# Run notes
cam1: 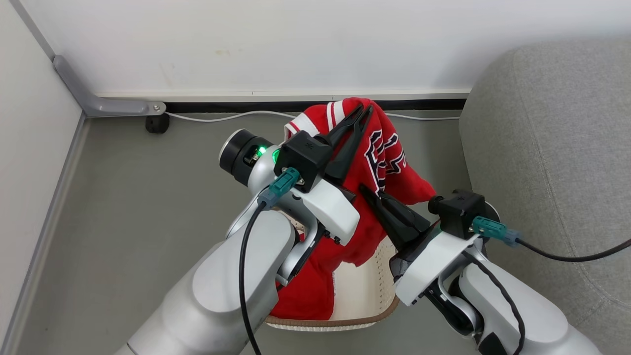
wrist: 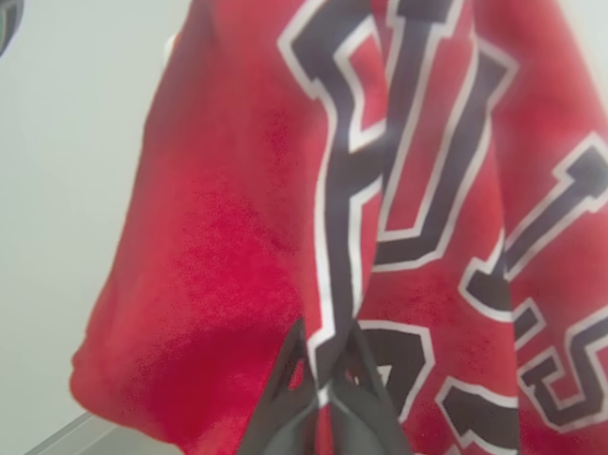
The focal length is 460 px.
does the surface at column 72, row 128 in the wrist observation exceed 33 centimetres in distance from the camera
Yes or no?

Yes

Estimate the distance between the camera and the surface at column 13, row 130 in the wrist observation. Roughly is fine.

~64 centimetres

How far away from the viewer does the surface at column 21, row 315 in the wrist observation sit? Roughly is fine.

~67 centimetres

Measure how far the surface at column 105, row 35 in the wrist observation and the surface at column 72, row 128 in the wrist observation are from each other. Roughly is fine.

~14 centimetres

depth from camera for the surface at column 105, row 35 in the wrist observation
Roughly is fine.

~70 centimetres

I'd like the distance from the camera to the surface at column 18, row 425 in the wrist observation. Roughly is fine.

~68 centimetres

